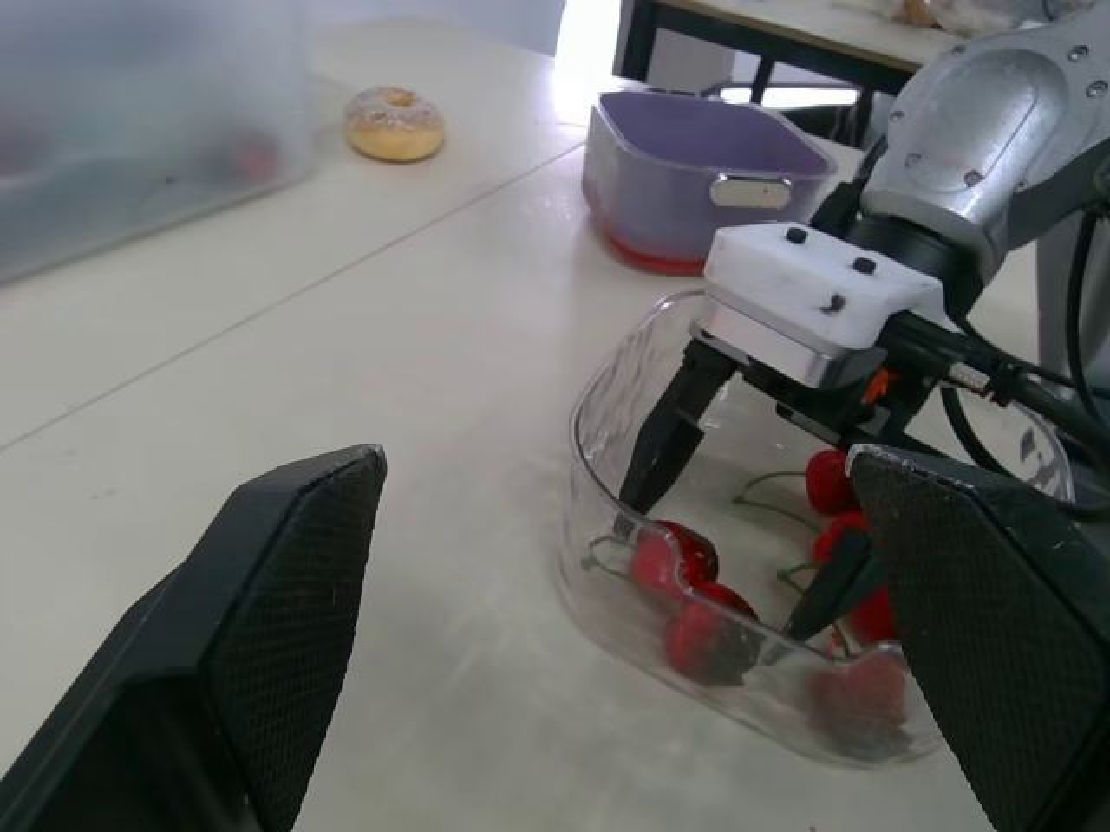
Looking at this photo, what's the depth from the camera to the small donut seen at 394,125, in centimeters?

51.1

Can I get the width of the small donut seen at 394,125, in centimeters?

7.4

